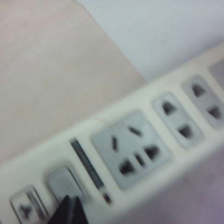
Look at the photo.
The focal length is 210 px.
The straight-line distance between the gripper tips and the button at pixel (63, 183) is 0.8 centimeters.
